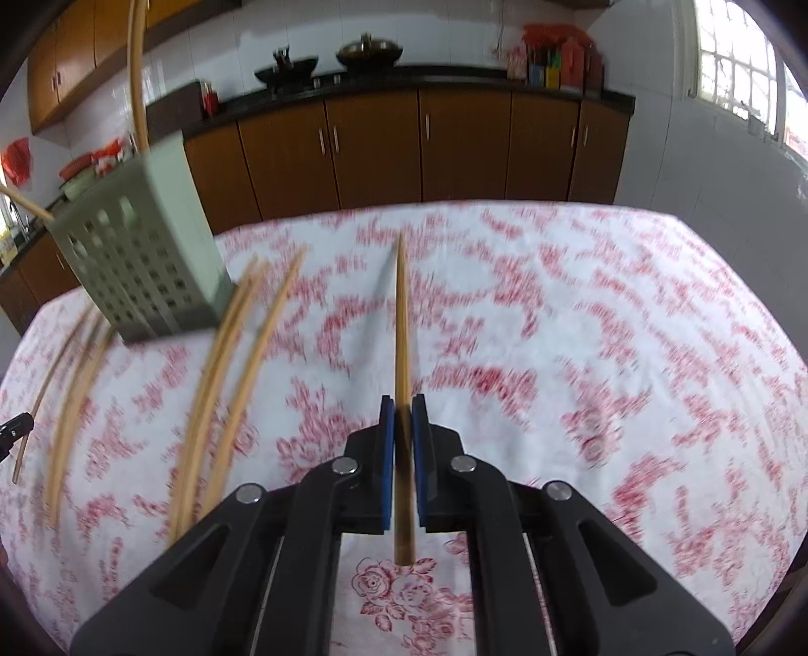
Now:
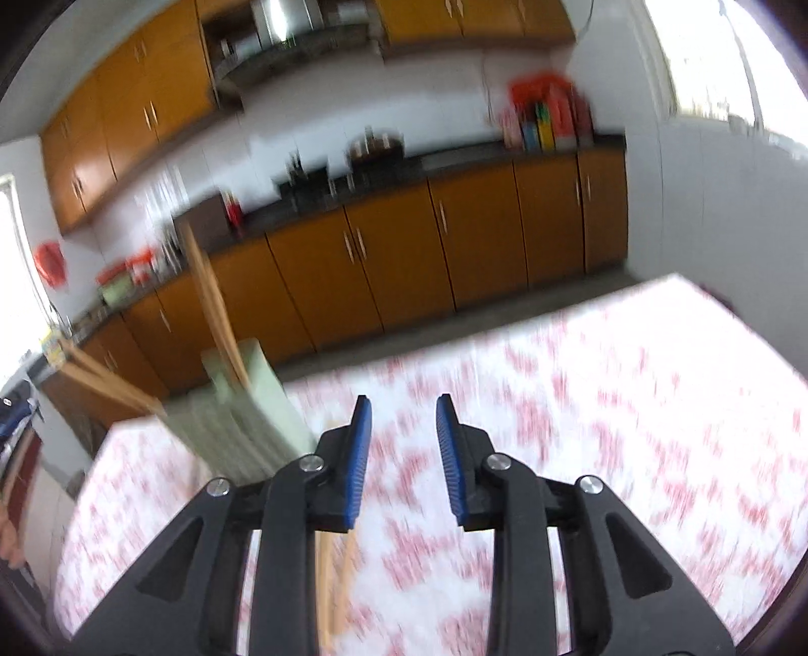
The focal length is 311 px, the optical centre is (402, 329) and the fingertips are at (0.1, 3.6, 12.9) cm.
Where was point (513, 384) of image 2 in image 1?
[491, 242]
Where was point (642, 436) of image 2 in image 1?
[652, 334]
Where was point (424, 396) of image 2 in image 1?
[376, 241]
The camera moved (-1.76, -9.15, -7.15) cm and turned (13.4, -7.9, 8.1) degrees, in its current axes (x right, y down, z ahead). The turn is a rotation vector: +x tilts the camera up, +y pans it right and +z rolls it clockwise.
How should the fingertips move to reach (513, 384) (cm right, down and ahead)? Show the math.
Same point in image 1: (491, 242)
Lens distortion: too large to triangulate
Depth ≈ 33.7 cm
Right of the camera ≈ 12.7 cm
Down from the camera ≈ 6.3 cm
Offset = (right, down, depth) − fingertips = (12.7, 6.3, 33.7) − (0.1, 3.6, 12.9) = (12.6, 2.7, 20.8) cm
Between the fingers? no
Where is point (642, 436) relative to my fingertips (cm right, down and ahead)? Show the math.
Same point in image 1: (652, 334)
Lens distortion: too large to triangulate
Depth ≈ 22.1 cm
Right of the camera ≈ 23.2 cm
Down from the camera ≈ 10.4 cm
Offset = (right, down, depth) − fingertips = (23.2, 10.4, 22.1) − (0.1, 3.6, 12.9) = (23.1, 6.8, 9.2) cm
Between the fingers? no
